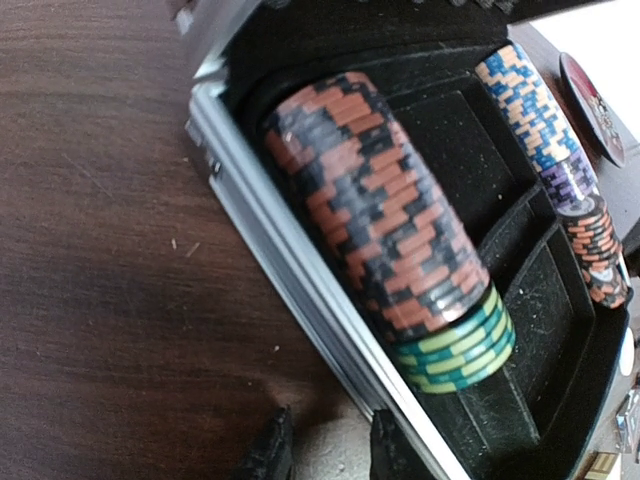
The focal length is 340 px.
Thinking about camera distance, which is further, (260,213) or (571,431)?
(571,431)

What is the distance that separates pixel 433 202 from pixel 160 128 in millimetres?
91

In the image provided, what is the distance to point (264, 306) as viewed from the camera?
0.103 meters

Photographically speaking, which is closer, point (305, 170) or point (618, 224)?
point (305, 170)

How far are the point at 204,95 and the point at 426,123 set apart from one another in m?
0.106

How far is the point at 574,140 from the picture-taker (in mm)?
152

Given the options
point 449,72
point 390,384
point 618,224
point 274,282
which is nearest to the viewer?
point 390,384

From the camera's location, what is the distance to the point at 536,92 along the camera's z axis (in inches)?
5.83

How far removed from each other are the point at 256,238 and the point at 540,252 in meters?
0.155

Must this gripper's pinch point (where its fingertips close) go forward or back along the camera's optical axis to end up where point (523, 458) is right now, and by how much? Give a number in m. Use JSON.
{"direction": "forward", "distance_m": 0.025}

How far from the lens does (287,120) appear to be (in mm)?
82

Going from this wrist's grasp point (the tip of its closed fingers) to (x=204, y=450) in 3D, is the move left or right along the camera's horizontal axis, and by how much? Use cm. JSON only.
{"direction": "left", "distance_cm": 3.8}

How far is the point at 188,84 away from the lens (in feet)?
0.353

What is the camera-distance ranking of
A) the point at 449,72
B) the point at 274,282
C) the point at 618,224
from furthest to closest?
the point at 618,224 > the point at 449,72 > the point at 274,282

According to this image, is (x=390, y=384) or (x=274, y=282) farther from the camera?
(x=274, y=282)

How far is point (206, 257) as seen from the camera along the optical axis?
9.8 cm

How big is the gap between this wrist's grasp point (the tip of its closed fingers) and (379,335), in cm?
3.2

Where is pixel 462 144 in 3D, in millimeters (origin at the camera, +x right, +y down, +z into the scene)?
(67, -53, 154)

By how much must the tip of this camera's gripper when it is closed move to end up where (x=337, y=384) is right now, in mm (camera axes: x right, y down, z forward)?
(2, -8, 14)

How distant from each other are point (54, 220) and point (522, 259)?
0.611ft

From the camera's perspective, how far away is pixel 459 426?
0.380ft

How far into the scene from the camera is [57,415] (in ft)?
0.220

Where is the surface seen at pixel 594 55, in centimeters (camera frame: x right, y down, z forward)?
(41.8, -30.6, 35.3)

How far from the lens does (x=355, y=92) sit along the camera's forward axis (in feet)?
0.281

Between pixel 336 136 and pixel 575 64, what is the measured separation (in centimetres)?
44.5

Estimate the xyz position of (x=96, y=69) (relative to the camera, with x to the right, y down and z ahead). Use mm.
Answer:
(-87, -68, 93)
